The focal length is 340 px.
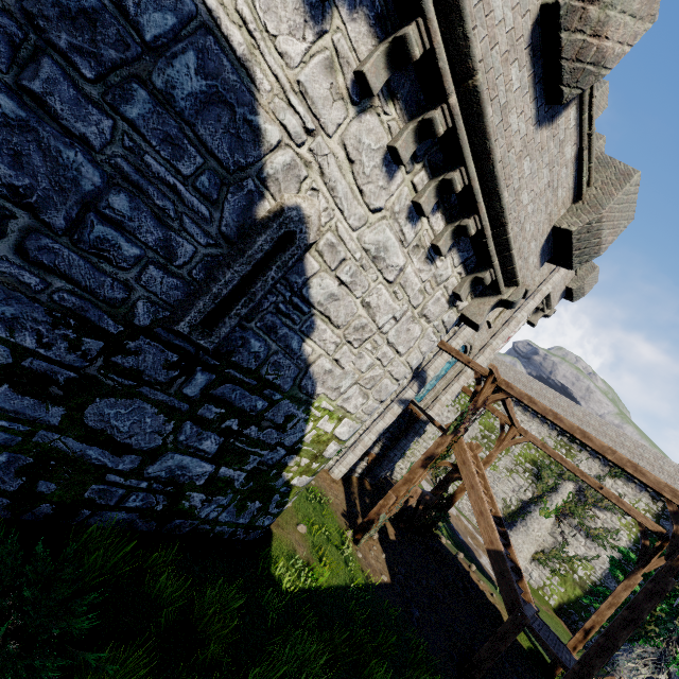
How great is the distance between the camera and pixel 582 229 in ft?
23.5

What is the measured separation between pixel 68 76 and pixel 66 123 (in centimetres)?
36

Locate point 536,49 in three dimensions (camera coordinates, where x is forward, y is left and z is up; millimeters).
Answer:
(4809, -2787, 4110)

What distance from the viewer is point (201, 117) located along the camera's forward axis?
3.53m

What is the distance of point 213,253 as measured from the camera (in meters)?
4.25

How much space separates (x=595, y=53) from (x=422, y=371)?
39.6 ft

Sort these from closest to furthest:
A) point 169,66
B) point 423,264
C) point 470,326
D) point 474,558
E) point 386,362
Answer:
point 169,66
point 423,264
point 386,362
point 470,326
point 474,558

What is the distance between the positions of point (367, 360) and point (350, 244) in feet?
8.29

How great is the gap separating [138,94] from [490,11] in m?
4.23

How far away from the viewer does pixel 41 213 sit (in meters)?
3.23

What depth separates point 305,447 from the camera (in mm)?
7191

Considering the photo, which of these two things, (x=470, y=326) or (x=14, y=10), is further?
(x=470, y=326)

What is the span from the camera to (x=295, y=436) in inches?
270

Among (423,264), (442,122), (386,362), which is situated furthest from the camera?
(386,362)

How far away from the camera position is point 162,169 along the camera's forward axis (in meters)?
3.56

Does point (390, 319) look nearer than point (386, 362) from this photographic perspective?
Yes

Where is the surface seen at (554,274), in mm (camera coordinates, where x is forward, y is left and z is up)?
(17781, -11252, 3417)

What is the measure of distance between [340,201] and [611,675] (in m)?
16.2

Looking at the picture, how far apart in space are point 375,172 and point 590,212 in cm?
519

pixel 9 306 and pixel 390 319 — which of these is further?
pixel 390 319

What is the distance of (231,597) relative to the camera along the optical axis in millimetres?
6117

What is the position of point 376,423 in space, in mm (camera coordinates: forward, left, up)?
(15453, -1666, -3839)

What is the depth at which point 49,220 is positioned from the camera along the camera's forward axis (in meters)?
3.28
